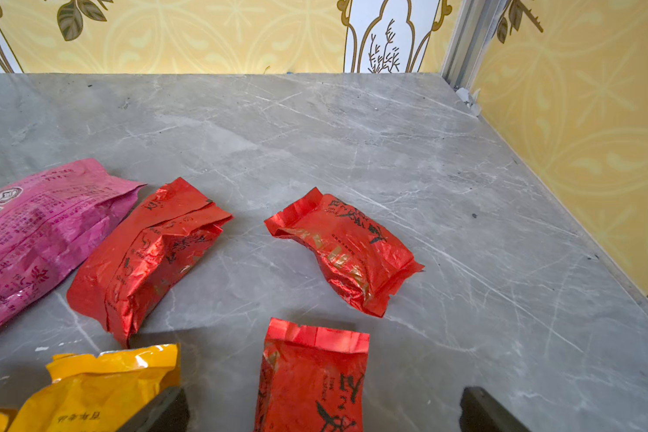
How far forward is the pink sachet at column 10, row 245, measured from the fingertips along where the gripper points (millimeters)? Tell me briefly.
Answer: About 76mm along the axis.
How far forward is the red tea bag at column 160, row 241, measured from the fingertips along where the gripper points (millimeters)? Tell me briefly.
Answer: About 81mm along the axis.
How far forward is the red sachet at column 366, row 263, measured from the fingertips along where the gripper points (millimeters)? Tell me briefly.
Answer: About 89mm along the axis.
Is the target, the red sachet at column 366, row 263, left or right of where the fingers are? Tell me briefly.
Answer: For the red sachet at column 366, row 263, it's right.
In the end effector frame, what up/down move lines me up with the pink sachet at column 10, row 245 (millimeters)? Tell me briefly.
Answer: Around 12mm up, I think.
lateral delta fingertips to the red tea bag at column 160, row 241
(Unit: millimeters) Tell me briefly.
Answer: It's 88mm to the left.
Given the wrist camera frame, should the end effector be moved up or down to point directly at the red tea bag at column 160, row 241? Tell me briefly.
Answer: Up, in the image.
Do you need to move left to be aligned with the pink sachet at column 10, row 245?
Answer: Yes.
